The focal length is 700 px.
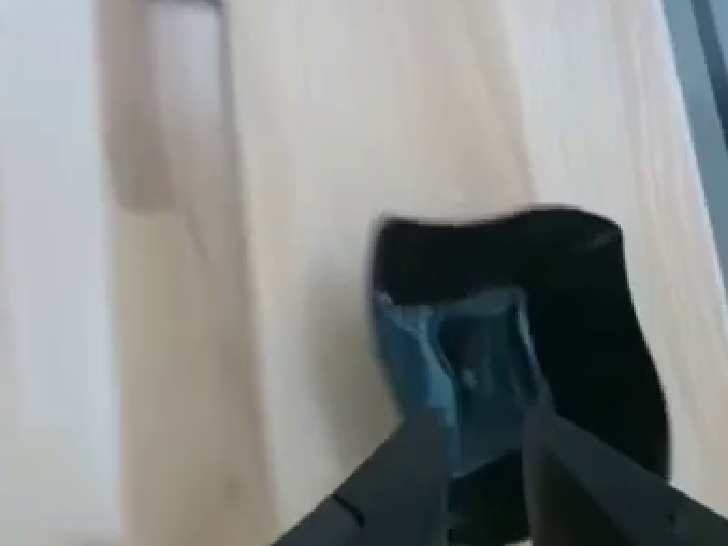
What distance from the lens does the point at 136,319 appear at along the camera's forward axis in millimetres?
333

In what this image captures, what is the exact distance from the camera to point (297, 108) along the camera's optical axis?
226mm

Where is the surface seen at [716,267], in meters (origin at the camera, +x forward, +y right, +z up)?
(0.278, 0.146, 0.002)

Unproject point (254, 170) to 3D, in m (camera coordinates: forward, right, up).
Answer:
(0.214, -0.032, 0.030)

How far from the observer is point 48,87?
34.7cm

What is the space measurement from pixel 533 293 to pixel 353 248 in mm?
57

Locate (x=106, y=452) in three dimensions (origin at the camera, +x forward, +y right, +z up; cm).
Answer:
(31.3, -11.3, -8.0)

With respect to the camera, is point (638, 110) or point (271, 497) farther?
point (638, 110)

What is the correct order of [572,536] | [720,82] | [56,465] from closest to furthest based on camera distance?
[572,536] → [56,465] → [720,82]

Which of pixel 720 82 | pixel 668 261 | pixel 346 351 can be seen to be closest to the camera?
pixel 346 351

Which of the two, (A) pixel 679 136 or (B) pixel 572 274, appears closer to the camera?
(B) pixel 572 274

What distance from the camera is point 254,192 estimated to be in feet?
0.70

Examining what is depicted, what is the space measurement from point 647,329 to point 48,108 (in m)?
0.29

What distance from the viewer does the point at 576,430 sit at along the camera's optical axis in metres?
0.10

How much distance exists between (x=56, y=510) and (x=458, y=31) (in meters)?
0.25

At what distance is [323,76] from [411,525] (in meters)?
0.19

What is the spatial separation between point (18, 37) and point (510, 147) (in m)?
0.24

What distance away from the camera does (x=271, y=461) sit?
7.53 inches

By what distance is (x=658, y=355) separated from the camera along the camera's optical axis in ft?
0.84

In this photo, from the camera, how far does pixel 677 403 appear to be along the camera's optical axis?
25.3cm

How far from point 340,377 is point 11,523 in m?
0.18

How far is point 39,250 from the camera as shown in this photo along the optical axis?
12.83 inches
